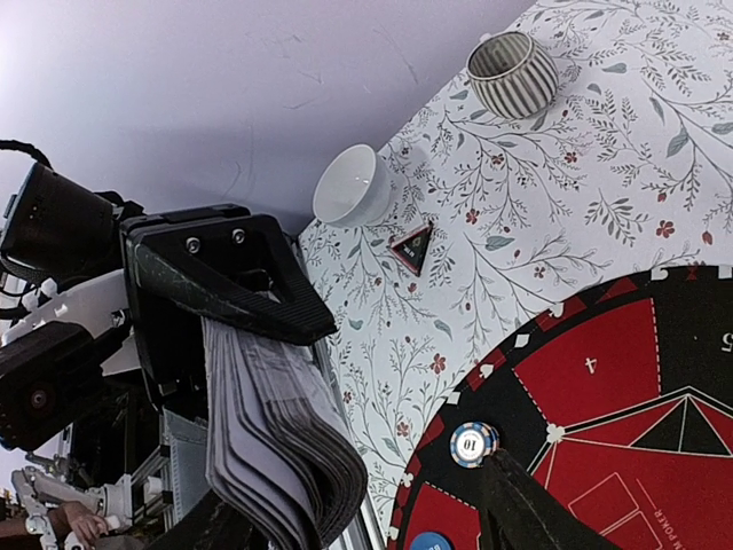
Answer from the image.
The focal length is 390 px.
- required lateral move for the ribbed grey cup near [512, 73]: right
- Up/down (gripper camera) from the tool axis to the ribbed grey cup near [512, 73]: up
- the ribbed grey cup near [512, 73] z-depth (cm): 34.4
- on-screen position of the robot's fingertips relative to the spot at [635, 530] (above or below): above
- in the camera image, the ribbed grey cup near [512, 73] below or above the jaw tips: above
